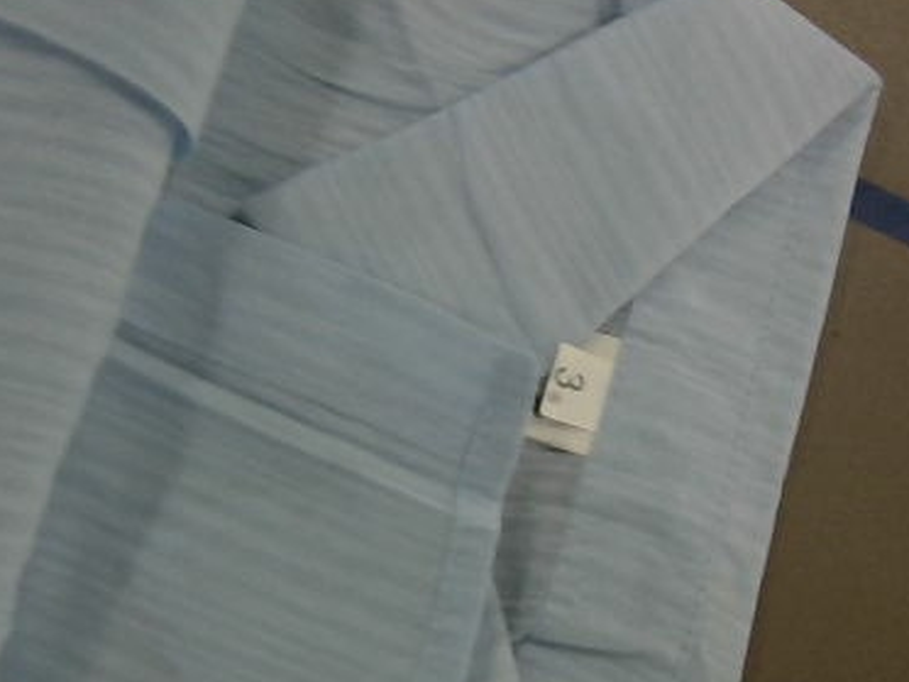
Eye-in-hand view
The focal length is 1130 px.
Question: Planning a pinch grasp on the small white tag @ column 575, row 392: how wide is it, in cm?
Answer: Something like 1.3cm.

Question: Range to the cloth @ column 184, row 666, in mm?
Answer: That's 195mm.

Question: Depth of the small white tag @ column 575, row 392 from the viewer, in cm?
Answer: 22.0cm from the camera.

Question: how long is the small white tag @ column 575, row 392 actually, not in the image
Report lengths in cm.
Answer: My estimate is 2.4cm.

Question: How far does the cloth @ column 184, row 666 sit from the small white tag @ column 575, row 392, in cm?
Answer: They're about 8.8cm apart.

